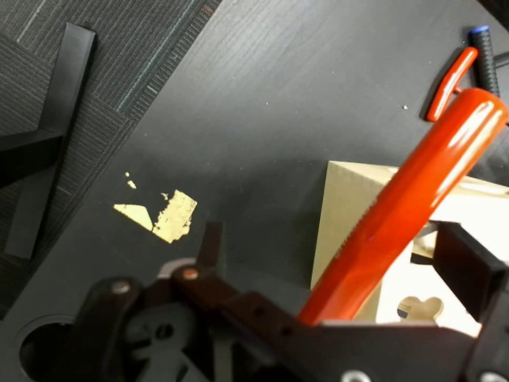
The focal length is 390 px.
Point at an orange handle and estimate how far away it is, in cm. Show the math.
Pixel: (409, 207)
Endpoints: (379, 193), (422, 227)
Span in the image = √((422 − 379)² + (227 − 193)²) = 55 px
True span ≈ 1.9 cm
Depth = focal length × true span ÷ span in the image = 390 × 1.9 ÷ 55 = 13.5 cm
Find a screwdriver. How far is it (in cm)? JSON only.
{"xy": [486, 63], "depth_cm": 38.1}
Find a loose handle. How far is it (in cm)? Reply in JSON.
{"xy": [452, 84], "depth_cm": 37.8}
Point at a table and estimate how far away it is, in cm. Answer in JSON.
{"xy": [274, 106], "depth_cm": 36.8}
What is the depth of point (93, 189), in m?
0.36
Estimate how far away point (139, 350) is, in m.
0.11
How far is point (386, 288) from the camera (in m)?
0.27
